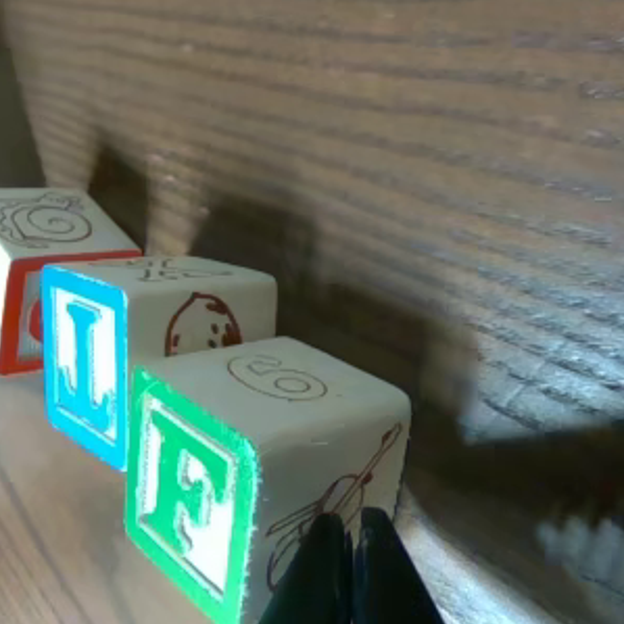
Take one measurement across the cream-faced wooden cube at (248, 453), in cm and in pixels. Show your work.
True size ≈ 4.2 cm
Edge pixels: (135, 544), (353, 369)
Size in pixels = √((353 − 135)² + (544 − 369)²) = 280 px
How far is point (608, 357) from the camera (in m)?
0.080
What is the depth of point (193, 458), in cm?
8.9
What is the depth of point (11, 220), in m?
0.140
